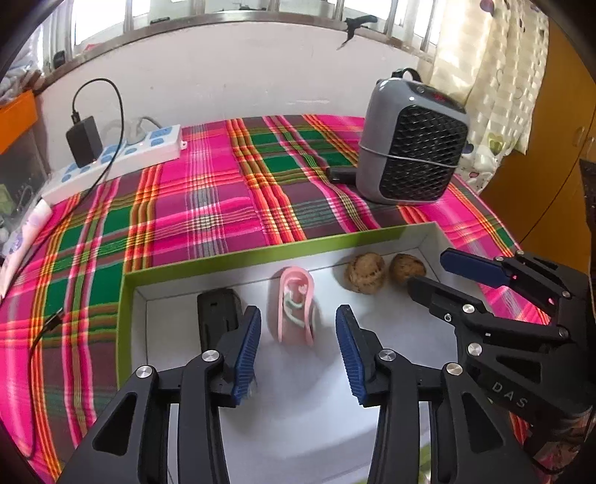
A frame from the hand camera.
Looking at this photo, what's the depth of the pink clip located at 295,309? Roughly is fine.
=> It's 5 inches away.
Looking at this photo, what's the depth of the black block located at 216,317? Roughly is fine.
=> It's 5 inches away.
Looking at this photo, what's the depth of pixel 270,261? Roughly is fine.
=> It's 6 inches away.
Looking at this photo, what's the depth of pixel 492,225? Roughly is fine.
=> It's 10 inches away.
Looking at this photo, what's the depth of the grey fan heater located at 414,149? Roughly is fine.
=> It's 7 inches away.
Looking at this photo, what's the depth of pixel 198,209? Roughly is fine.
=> It's 8 inches away.
